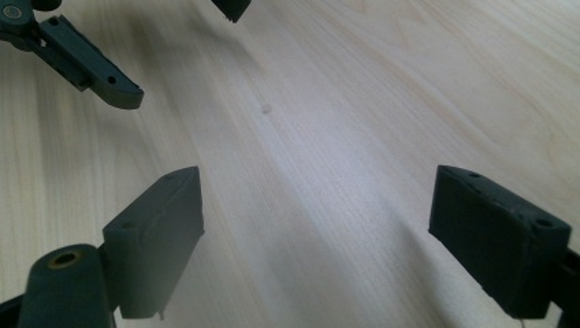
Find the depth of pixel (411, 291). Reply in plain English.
The camera is separated from pixel (411, 291) by 112 millimetres.
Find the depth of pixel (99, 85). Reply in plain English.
The camera is separated from pixel (99, 85) by 118 millimetres.
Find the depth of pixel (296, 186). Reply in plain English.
The camera is separated from pixel (296, 186) by 138 millimetres.
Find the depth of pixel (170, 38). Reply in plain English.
The camera is separated from pixel (170, 38) by 202 millimetres.
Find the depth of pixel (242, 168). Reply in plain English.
The camera is separated from pixel (242, 168) by 146 millimetres.
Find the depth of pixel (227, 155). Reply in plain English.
The camera is separated from pixel (227, 155) by 151 millimetres.
